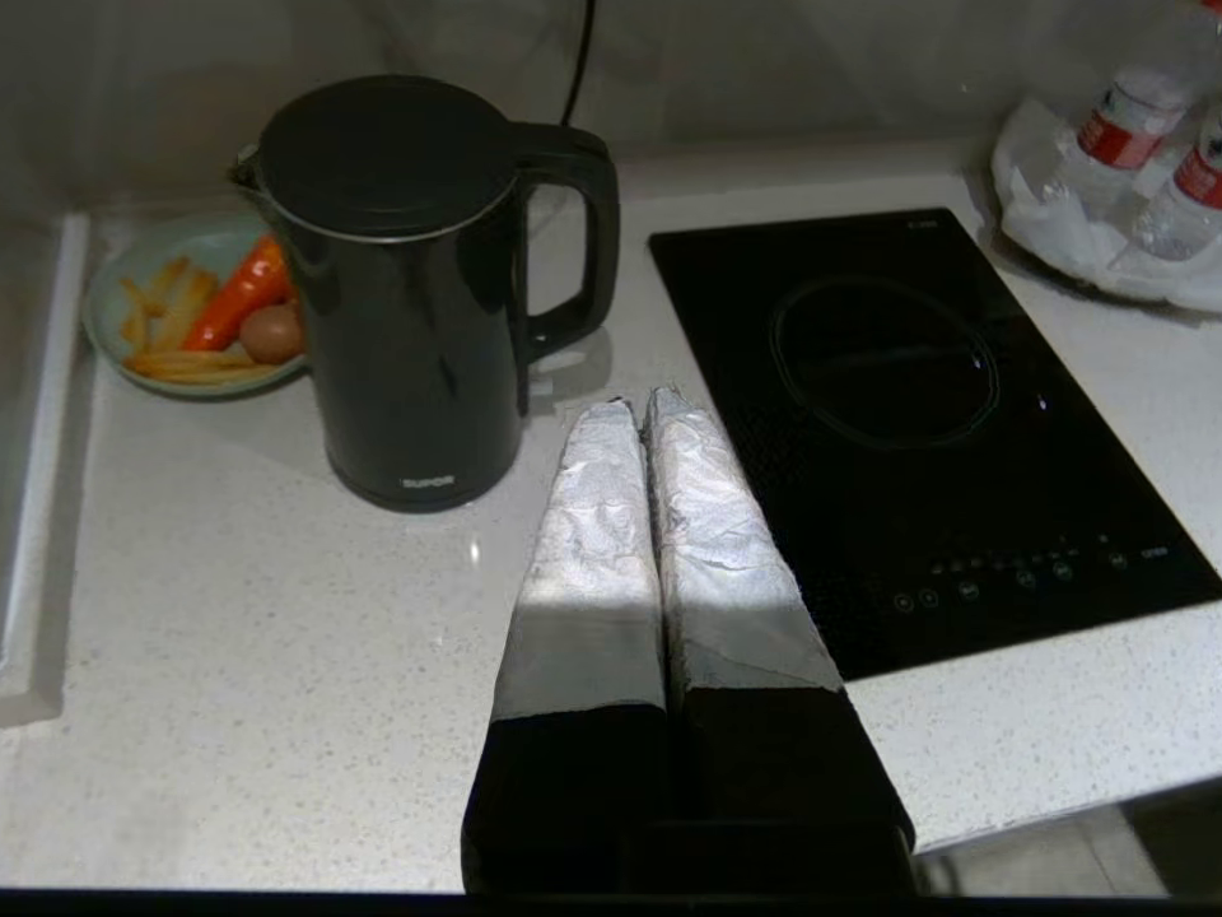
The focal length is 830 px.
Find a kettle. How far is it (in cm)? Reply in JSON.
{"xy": [391, 173], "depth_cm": 41.0}
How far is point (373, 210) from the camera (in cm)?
39.6
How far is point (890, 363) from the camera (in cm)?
67.9
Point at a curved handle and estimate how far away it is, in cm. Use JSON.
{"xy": [560, 150], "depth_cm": 43.2}
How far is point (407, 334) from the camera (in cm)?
44.3
